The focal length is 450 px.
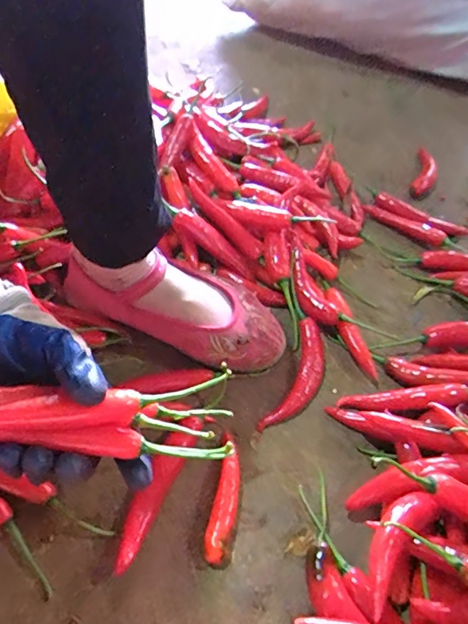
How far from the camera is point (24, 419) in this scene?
0.884 ft

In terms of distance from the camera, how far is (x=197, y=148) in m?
0.52

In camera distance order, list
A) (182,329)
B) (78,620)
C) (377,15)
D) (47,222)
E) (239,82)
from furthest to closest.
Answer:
(377,15) > (239,82) > (47,222) > (182,329) > (78,620)

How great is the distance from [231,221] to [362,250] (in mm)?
160

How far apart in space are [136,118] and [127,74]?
28 millimetres

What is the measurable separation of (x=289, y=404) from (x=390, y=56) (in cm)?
72.3

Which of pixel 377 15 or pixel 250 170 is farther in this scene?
pixel 377 15

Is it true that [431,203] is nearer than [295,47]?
Yes

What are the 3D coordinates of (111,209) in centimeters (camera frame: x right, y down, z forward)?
(-10.0, -8.4, 36.4)

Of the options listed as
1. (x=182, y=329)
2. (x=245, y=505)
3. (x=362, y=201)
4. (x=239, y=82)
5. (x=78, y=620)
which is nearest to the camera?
(x=78, y=620)

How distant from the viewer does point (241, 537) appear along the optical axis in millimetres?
356

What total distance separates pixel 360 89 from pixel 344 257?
0.39 m

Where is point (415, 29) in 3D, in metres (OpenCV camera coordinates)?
(0.306, -0.476, 0.751)

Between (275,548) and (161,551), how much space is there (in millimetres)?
89

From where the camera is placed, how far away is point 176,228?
0.48 meters

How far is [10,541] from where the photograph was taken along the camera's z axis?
0.34 metres

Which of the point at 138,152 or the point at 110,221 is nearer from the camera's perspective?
the point at 138,152

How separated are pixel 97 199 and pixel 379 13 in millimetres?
716

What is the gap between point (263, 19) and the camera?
865mm

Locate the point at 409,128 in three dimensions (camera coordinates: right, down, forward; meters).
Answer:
(0.262, -0.273, 0.667)

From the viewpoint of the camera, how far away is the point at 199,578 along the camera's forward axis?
1.113 ft

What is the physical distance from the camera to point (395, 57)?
2.658 ft

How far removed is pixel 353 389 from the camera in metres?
0.43
